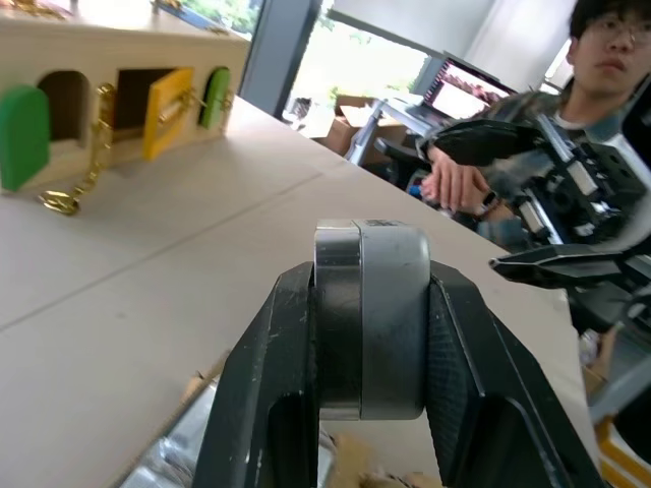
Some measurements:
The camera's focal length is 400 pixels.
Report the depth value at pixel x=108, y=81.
Somewhere near 13 inches.
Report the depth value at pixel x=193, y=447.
Somewhere near 6 inches.
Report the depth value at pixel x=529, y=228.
Somewhere near 8 inches.
